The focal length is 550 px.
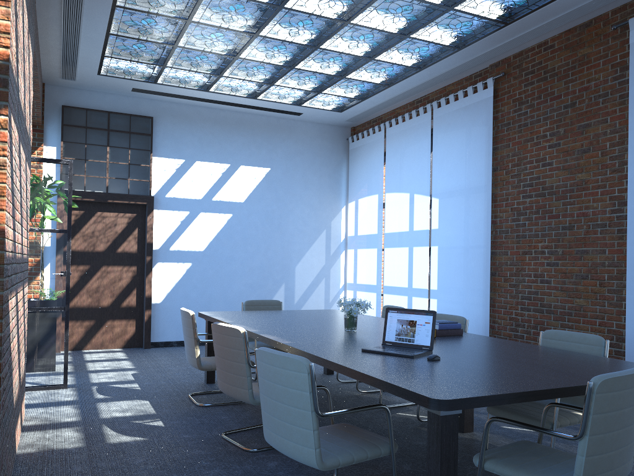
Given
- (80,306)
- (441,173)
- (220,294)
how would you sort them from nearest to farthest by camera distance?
(441,173) → (80,306) → (220,294)

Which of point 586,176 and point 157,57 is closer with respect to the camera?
point 586,176

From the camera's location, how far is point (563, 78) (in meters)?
6.02

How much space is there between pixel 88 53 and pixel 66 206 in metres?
2.27

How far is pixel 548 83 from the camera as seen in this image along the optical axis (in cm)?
619

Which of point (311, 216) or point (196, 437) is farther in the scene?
point (311, 216)

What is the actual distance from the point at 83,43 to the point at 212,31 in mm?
1660

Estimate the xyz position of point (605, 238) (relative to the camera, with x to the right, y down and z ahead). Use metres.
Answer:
(2.90, -0.21, 5.51)

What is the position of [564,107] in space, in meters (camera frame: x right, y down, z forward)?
(2.71, -1.66, 5.99)

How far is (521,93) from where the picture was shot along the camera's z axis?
656 centimetres

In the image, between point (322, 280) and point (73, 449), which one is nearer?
point (73, 449)

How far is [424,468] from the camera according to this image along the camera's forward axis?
3764 mm

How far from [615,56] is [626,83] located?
0.33 metres

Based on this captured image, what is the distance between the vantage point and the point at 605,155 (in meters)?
5.53

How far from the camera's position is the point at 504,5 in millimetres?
5500

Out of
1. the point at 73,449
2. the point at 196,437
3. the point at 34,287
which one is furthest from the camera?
the point at 34,287

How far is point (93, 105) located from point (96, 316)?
3271mm

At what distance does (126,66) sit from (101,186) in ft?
6.47

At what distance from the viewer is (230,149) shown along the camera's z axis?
30.8ft

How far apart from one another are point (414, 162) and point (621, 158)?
11.1 ft

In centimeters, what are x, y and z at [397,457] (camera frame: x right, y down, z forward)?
(59, 143, 398)

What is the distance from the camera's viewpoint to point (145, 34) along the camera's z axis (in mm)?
6360

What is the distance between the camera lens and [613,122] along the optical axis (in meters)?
5.46
